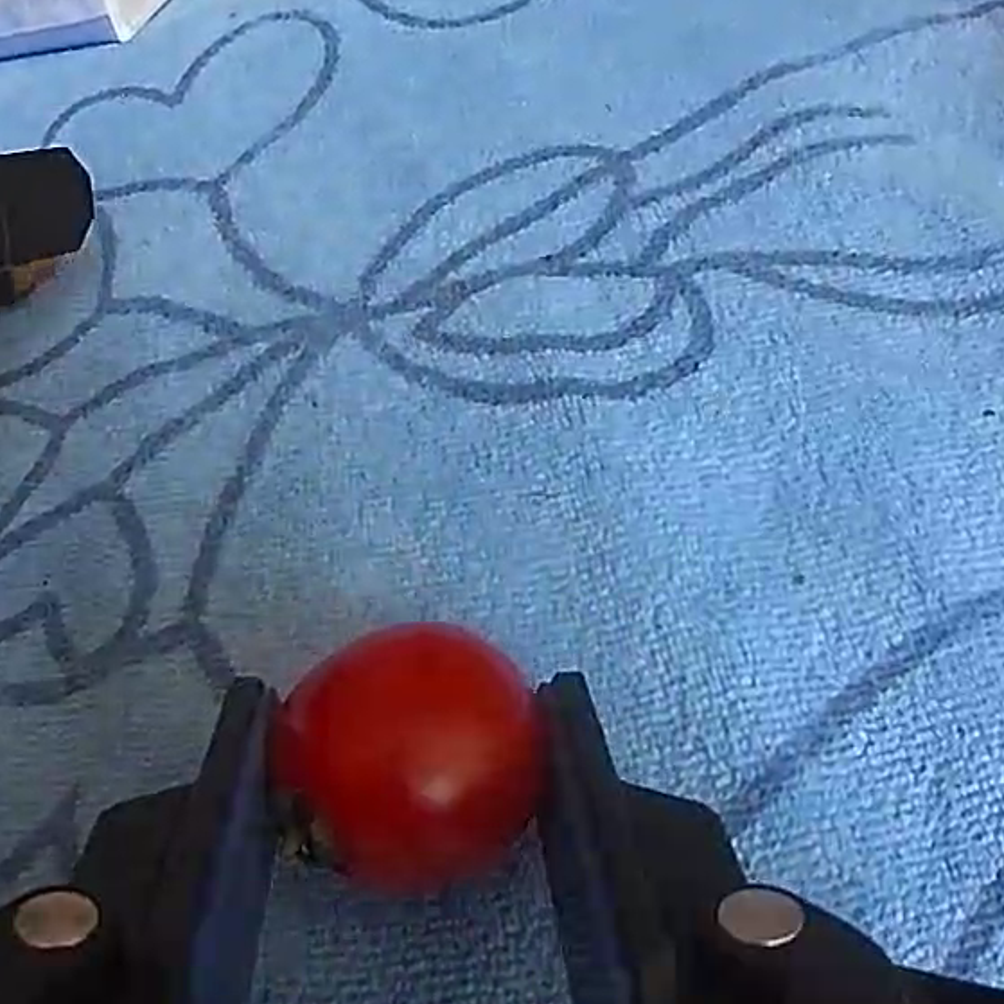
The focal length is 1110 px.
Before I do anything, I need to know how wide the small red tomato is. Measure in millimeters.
27 millimeters
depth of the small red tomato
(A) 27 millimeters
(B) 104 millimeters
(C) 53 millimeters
(B)
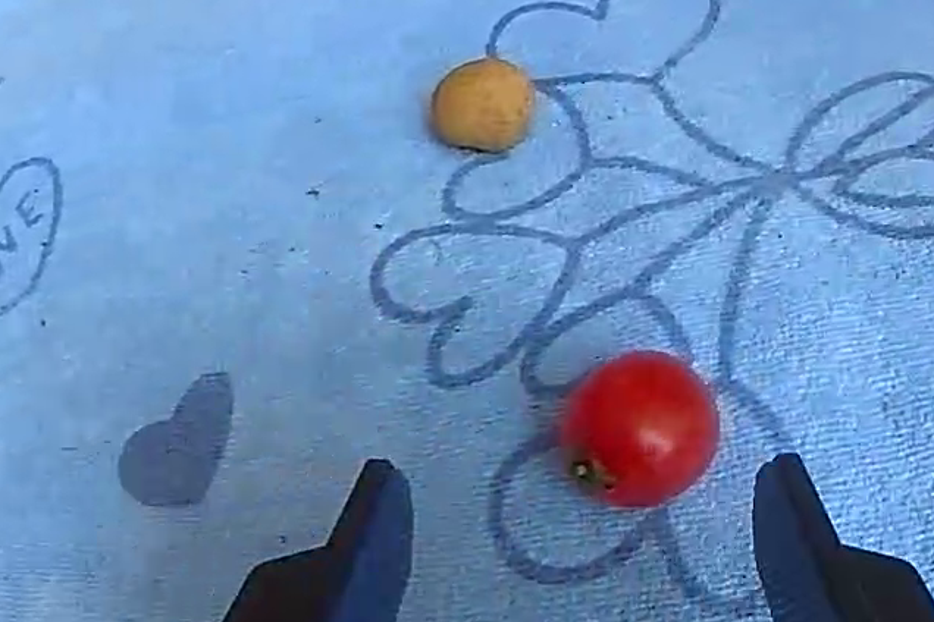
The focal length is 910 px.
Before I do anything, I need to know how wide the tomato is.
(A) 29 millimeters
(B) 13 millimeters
(A)
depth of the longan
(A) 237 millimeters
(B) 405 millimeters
(A)
